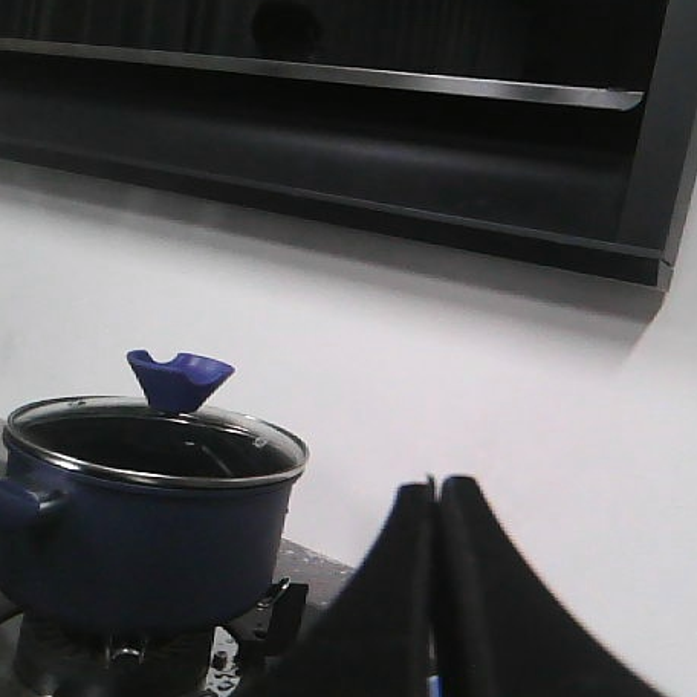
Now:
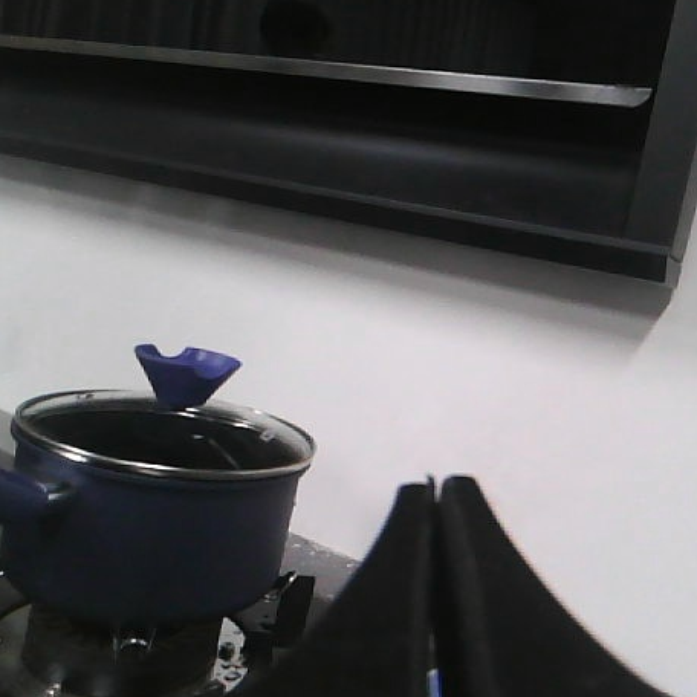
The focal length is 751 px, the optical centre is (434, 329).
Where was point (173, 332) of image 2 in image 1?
[164, 336]
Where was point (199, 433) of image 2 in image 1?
[191, 440]
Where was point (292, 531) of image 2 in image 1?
[286, 538]
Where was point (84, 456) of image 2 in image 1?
[76, 464]
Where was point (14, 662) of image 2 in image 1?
[6, 673]
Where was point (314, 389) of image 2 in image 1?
[308, 392]
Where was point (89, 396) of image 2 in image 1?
[81, 403]
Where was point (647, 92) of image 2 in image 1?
[638, 96]
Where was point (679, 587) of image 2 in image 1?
[673, 590]
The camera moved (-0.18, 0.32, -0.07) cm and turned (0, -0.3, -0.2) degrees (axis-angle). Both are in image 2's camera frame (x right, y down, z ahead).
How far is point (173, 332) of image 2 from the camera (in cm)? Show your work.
Same point in image 1: (164, 336)
Lens distortion: small
Without the rotation = (164, 336) rotated by (0, 0.3, 0.2) degrees = (168, 335)
Disparity in x = 168 - 173 = -5 px, too small to triangulate
Depth: about 81.5 cm
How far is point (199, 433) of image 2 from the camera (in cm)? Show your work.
Same point in image 1: (191, 440)
Lens distortion: small
Without the rotation = (191, 440) rotated by (0, 0.3, 0.2) degrees = (195, 439)
Disparity in y = 439 - 433 = 6 px, too small to triangulate
Depth: about 47.3 cm
